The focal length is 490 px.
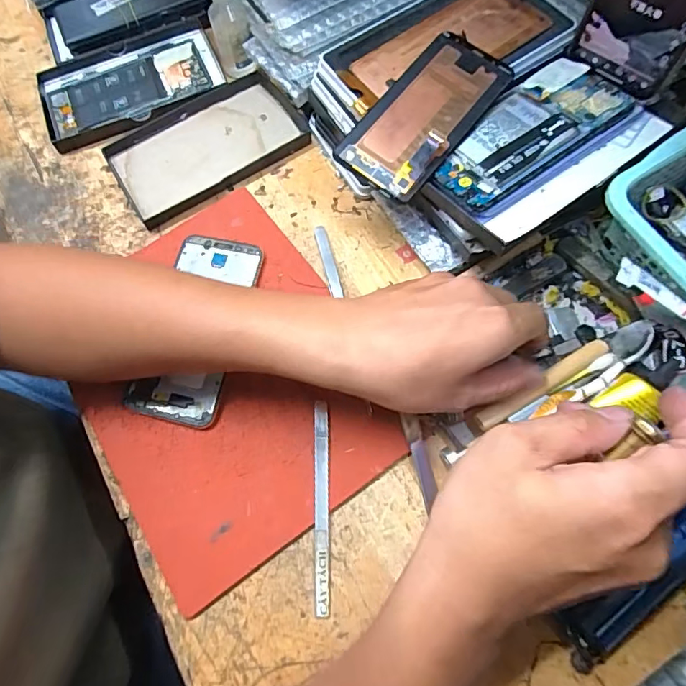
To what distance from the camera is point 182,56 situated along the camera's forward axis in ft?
1.47

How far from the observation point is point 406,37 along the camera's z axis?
0.38 meters

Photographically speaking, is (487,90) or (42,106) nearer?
(487,90)

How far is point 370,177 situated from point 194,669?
33.4 cm

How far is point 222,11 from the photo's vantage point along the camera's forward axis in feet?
1.31

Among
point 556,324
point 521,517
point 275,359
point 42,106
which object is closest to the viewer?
point 521,517

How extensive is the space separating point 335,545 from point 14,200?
40.3 cm

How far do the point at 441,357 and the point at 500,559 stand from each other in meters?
0.10

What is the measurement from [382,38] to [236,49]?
0.14 meters

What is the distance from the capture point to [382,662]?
0.24 metres

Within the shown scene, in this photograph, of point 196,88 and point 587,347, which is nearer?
point 587,347

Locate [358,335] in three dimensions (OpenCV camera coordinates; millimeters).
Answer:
(7, -6, 282)

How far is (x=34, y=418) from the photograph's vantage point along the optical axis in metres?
0.38

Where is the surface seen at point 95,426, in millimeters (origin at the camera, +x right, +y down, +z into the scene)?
(-183, 60, 348)

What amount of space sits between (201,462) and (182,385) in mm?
55

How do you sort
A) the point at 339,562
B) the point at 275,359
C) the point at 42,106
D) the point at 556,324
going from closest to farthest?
the point at 275,359 → the point at 339,562 → the point at 556,324 → the point at 42,106

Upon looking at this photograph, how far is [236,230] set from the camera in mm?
398

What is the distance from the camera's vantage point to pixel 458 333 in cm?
28.4

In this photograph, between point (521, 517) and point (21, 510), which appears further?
point (21, 510)

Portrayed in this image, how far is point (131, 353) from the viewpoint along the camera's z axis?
0.29 m

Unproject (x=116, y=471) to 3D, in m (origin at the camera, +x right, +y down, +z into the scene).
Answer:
(-0.162, 0.090, 0.342)

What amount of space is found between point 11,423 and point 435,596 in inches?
12.87

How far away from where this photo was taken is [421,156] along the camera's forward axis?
1.109 feet
